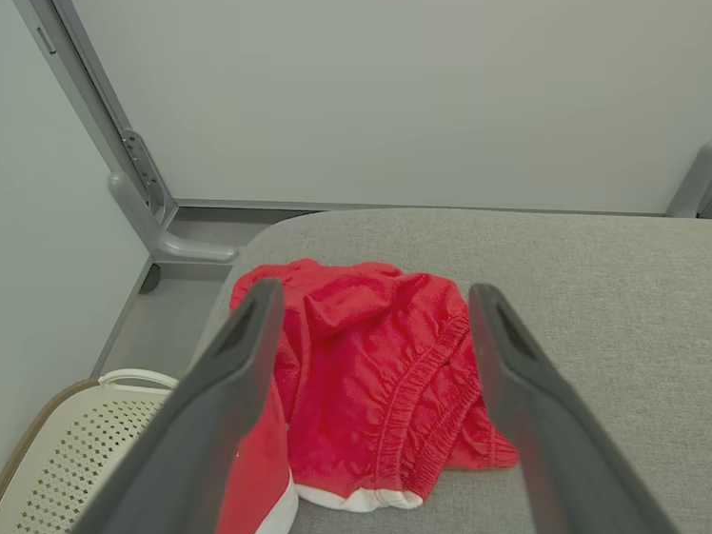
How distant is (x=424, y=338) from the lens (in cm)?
31.8

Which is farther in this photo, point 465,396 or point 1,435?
point 1,435

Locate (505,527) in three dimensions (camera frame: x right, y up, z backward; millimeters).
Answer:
(89, -154, -267)

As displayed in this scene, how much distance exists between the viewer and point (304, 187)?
2.881ft

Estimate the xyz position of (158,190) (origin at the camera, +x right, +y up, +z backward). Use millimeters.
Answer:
(-380, 148, -895)

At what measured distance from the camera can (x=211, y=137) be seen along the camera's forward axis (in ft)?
2.663

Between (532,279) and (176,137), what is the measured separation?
681 millimetres

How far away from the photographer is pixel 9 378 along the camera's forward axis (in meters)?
0.536

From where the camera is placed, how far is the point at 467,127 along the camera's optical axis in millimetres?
739

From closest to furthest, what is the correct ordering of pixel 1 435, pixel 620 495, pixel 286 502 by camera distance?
1. pixel 620 495
2. pixel 286 502
3. pixel 1 435

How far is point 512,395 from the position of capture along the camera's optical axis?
0.081 metres

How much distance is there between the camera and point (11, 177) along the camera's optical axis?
0.537 meters

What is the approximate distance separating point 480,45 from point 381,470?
589 mm

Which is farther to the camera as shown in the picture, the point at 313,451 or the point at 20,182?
the point at 20,182

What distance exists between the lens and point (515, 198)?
2.757ft

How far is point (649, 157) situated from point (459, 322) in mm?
629

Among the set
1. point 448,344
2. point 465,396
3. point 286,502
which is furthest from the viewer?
point 448,344

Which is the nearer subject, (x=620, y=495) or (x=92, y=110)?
(x=620, y=495)

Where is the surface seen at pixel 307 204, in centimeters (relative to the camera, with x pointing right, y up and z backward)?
(-9.2, 12.4, -90.9)

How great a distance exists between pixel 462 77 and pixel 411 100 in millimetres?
82

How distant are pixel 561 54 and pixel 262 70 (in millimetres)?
434

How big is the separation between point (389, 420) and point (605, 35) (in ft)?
2.000

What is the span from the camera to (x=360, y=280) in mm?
325
